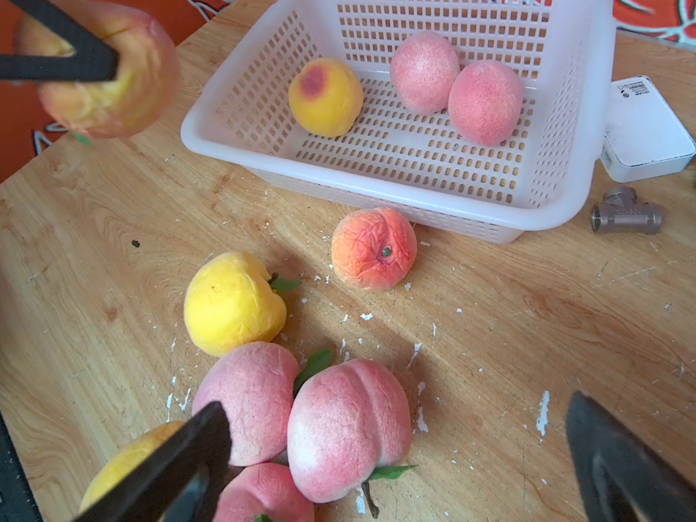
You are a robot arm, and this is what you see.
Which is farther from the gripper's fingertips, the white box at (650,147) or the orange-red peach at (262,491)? white box
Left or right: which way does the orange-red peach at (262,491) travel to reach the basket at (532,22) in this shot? right
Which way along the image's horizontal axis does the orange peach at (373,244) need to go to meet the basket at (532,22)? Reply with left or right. right
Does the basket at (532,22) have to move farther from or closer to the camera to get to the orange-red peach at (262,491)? closer
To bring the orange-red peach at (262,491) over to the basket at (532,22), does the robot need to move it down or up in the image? up
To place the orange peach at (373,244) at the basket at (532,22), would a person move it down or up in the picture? up
